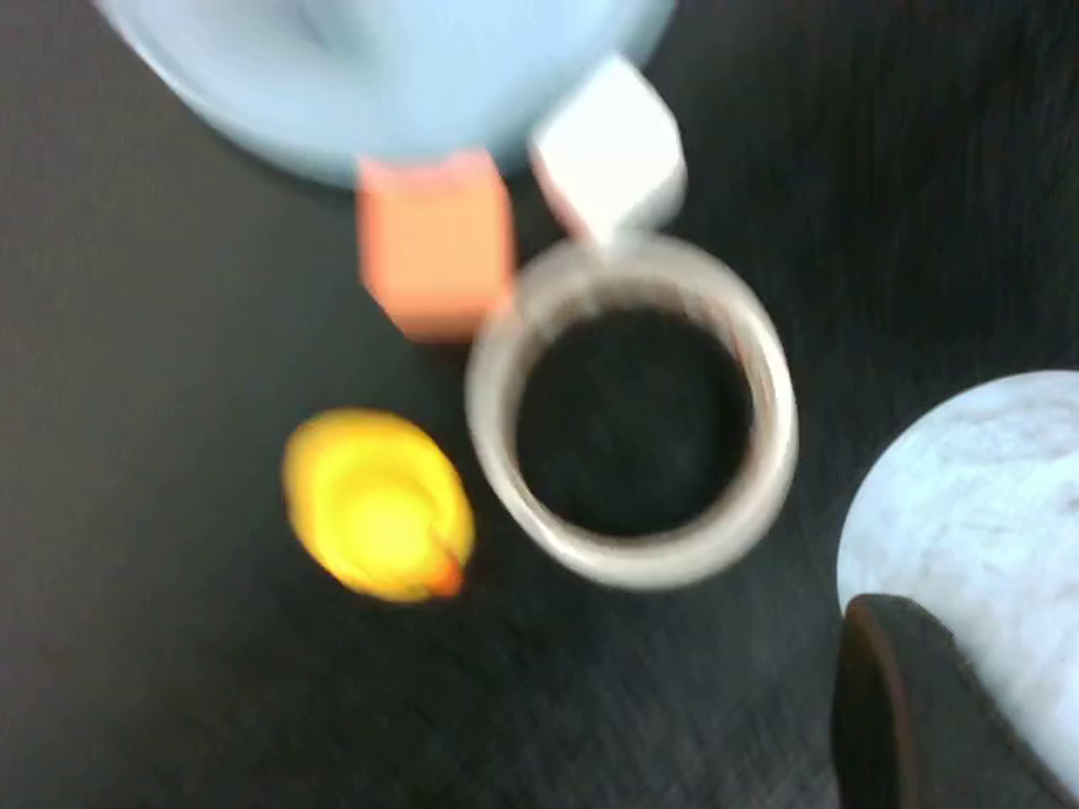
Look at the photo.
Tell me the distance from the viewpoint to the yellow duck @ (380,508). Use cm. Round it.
30 centimetres
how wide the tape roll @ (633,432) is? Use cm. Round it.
10 centimetres
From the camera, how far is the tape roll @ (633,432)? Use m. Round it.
0.32 metres
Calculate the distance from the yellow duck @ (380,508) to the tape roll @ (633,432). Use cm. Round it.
8 centimetres
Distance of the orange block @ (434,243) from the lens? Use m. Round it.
0.30 metres
